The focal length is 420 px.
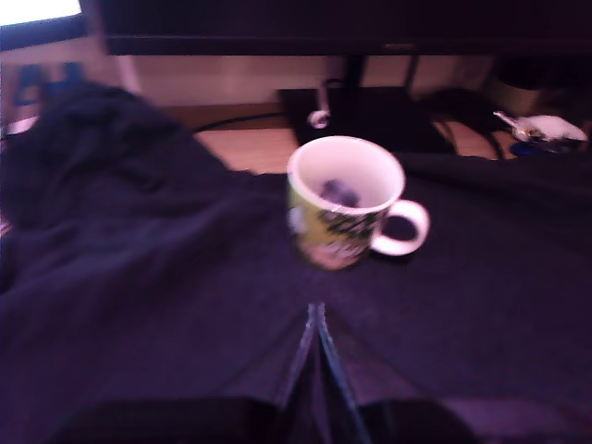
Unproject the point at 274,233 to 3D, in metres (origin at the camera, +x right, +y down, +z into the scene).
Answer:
(-0.021, 0.007, 0.353)

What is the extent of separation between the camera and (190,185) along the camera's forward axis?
37.2 centimetres

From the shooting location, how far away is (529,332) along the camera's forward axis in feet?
1.000

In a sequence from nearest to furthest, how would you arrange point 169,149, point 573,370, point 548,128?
point 573,370 → point 169,149 → point 548,128

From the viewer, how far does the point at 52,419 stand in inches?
8.79

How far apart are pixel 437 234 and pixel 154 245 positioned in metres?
0.235

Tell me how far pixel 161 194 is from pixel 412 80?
0.410 meters

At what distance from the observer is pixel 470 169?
401mm

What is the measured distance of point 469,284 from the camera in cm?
33.2

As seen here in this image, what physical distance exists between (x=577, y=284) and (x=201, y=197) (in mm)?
320

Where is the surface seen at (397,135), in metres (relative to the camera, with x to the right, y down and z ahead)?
(0.117, -0.107, 0.494)

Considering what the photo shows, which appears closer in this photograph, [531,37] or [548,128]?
[531,37]

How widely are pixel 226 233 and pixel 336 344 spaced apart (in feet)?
0.804

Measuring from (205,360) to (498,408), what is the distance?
236 mm

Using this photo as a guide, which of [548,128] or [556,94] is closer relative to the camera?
[548,128]

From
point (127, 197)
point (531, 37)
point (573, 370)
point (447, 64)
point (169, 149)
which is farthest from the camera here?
point (447, 64)

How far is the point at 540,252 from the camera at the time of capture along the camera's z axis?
0.361 meters

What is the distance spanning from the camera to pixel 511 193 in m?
0.393

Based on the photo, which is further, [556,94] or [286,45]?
[556,94]

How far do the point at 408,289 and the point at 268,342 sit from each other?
119 mm

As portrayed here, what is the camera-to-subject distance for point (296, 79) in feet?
1.790

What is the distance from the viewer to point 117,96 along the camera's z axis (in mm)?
356

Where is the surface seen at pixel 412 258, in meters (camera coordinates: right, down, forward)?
(0.095, 0.028, 0.349)
